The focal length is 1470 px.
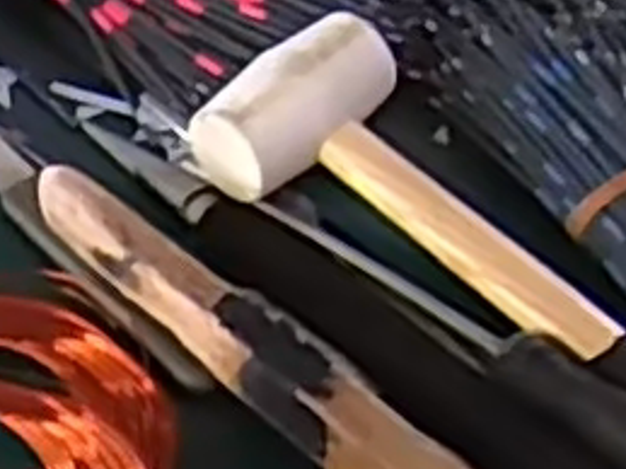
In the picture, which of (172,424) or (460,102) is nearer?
(172,424)

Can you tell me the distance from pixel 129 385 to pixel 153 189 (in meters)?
0.103

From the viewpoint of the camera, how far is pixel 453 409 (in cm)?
52.4

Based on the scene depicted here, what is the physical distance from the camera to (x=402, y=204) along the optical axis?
0.549 m

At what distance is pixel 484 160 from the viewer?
1.967 feet

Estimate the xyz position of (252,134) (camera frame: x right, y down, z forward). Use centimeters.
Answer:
(-2.2, -3.7, 54.5)

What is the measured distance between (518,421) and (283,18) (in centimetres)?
20.5

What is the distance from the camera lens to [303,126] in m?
0.560

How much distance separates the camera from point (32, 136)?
1.988 feet

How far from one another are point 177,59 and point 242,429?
0.181 m

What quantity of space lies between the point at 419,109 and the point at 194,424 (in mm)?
189

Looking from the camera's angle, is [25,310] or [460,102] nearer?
[25,310]

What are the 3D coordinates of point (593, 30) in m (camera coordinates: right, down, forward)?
(0.113, -0.083, 0.615)

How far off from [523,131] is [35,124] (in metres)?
0.199

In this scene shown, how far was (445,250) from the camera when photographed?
0.543 meters

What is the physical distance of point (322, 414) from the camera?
0.482 metres

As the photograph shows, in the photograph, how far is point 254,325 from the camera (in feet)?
1.636

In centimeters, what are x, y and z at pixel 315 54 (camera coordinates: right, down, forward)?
(0.1, -6.8, 56.3)

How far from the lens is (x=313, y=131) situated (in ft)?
1.848

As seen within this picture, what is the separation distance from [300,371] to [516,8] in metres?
0.213
